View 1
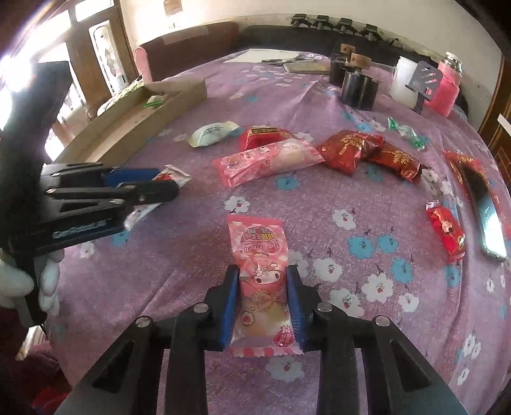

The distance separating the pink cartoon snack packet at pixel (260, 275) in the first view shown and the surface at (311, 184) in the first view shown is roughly 96 millimetres.
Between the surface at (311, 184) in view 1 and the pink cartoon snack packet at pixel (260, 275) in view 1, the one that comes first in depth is the pink cartoon snack packet at pixel (260, 275) in view 1.
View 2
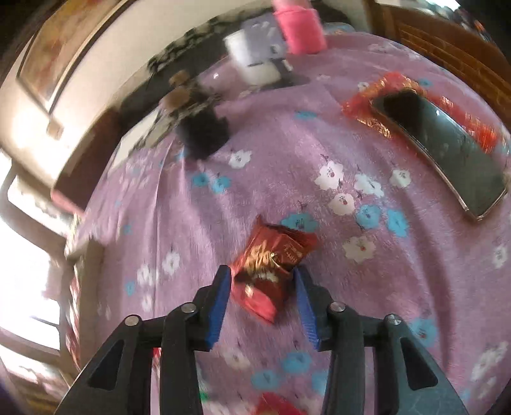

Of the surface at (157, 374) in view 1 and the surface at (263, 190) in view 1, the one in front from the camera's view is the surface at (157, 374) in view 1.
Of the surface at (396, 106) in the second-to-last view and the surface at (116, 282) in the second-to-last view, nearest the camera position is the surface at (116, 282) in the second-to-last view.
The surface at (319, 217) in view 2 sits 136 millimetres from the camera.
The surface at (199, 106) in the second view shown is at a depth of 187 millimetres.
